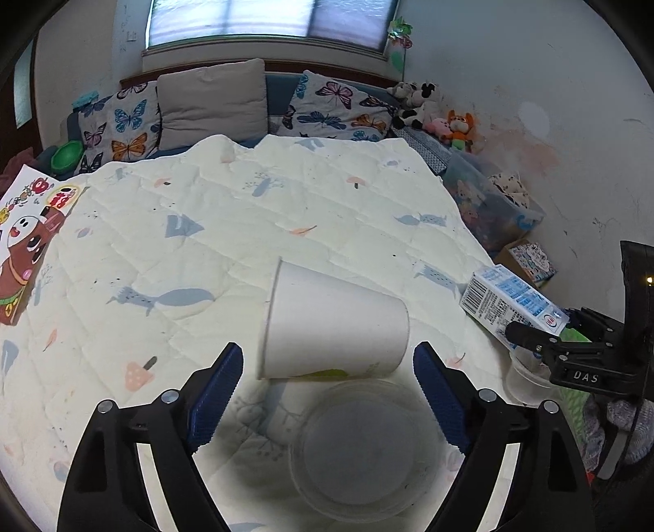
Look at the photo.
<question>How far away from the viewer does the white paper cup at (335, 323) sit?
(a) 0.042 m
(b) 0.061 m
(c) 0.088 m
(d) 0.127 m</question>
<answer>d</answer>
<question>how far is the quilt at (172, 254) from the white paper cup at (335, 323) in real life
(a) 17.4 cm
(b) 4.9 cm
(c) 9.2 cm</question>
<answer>a</answer>
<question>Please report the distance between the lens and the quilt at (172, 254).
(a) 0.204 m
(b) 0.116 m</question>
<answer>a</answer>
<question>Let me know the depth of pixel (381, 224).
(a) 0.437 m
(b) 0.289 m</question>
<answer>b</answer>
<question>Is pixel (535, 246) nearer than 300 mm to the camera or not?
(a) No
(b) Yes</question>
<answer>a</answer>
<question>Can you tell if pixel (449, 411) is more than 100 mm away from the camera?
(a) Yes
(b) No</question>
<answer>b</answer>
